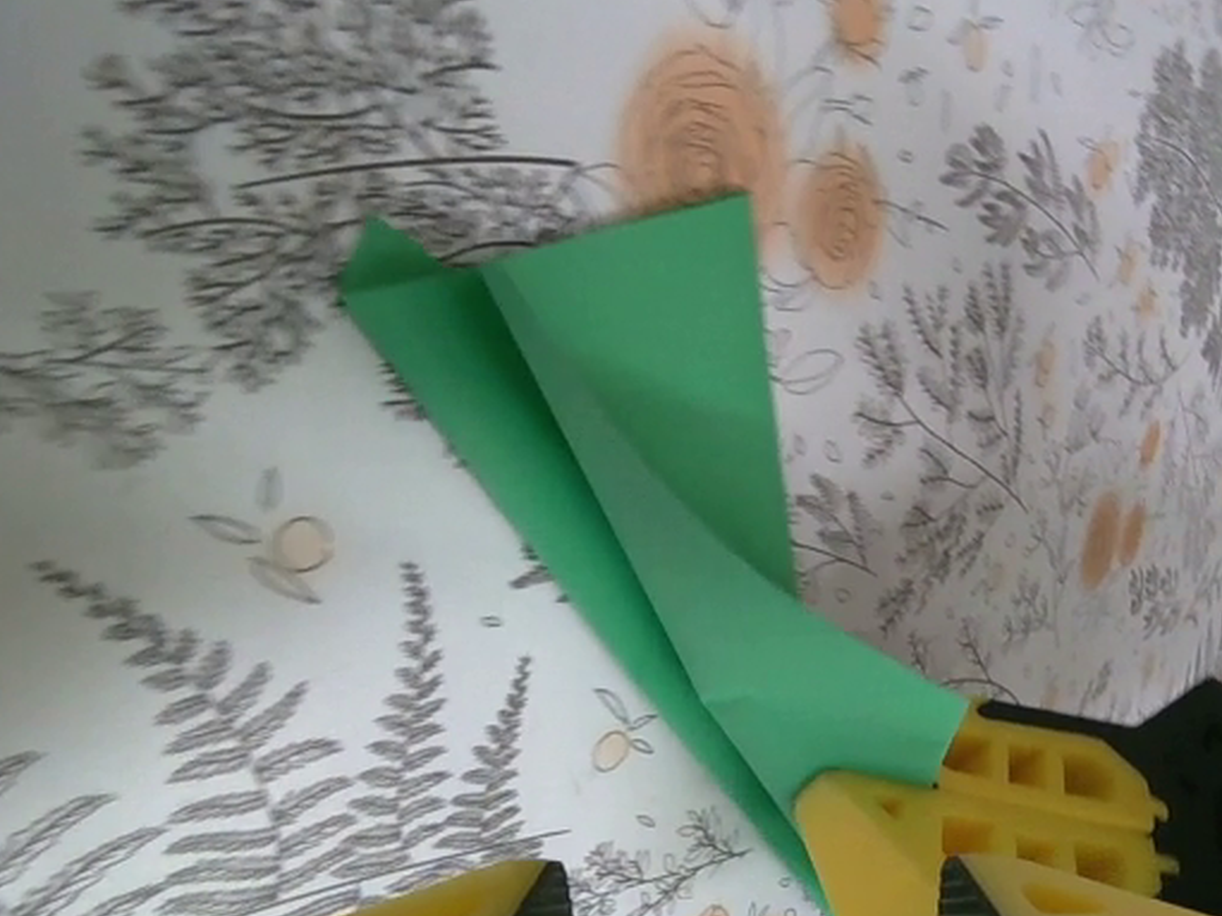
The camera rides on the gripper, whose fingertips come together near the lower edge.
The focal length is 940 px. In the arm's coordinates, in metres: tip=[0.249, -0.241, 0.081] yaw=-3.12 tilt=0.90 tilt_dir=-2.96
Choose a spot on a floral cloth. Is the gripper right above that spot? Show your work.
Floral cloth: at (280, 687)
Where the gripper would land: (386, 705)
Error right in the picture ≈ -0.014 m
Error up in the picture ≈ 0.008 m
Picture right, in the arm's axes = (cos(yaw), sin(yaw)) = (cos(-3.12), sin(-3.12)) = (-1.000, -0.022)
Picture up, in the arm's axes = (-sin(yaw), cos(yaw)) = (0.022, -1.000)
Move = error right · picture right + error up · picture up = -0.014 · (-1.000, -0.022) + 0.008 · (0.022, -1.000) = (0.014, -0.008) m
Goal = tip + move = (0.249, -0.241) + (0.014, -0.008) = (0.263, -0.249) m
Distance to move = √(0.014² + (-0.008)²) = 0.016 m
Lined up (within 0.02 m)? 0.016 < 0.02, so yes
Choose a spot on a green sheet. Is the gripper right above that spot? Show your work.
Green sheet: at (589, 369)
Where the gripper would land: (386, 705)
Error right in the picture ≈ 0.041 m
Error up in the picture ≈ 0.044 m
Picture right, in the arm's axes = (cos(yaw), sin(yaw)) = (cos(-3.12), sin(-3.12)) = (-1.000, -0.022)
Picture up, in the arm's axes = (-sin(yaw), cos(yaw)) = (0.022, -1.000)
Move = error right · picture right + error up · picture up = 0.041 · (-1.000, -0.022) + 0.044 · (0.022, -1.000) = (-0.040, -0.045) m
Goal = tip + move = (0.249, -0.241) + (-0.040, -0.045) = (0.209, -0.286) m
Distance to move = √((-0.040)² + (-0.045)²) = 0.060 m
Lined up (within 0.02 m)? 0.060 ≥ 0.02, so no
